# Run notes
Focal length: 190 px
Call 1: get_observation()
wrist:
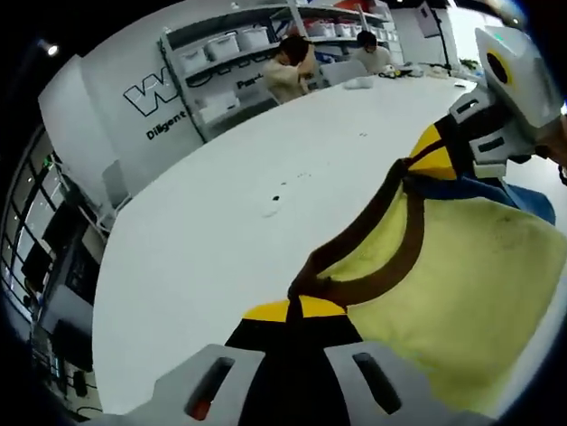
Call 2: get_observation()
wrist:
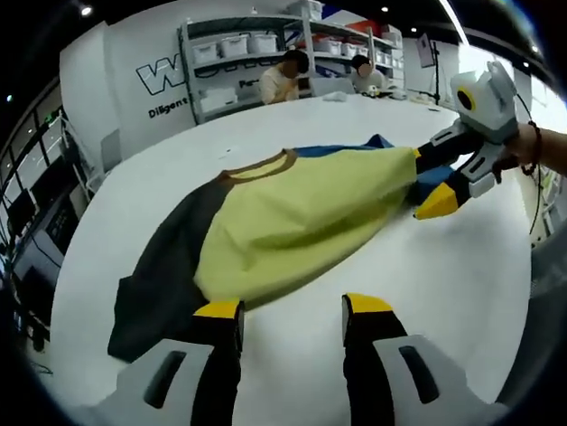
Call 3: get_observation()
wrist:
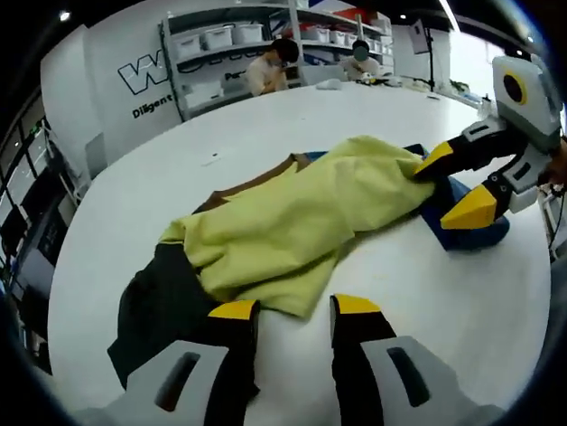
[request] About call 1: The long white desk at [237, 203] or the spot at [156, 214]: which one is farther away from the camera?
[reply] The more distant is the spot at [156, 214].
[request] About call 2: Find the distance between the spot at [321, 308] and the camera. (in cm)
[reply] It's about 12.9 centimeters away.
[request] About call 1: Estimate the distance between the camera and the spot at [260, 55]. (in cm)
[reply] 196.5 centimeters or so.
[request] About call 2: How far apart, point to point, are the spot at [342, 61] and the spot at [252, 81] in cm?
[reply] I'd say 193.3 centimeters.
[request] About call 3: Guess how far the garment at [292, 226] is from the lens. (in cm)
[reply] Around 14.1 centimeters.
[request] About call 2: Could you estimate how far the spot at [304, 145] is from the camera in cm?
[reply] Looks like 38.2 centimeters.
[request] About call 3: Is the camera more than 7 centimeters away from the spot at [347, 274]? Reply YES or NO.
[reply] YES
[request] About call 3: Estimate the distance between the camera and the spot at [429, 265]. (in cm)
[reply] Looks like 12.1 centimeters.
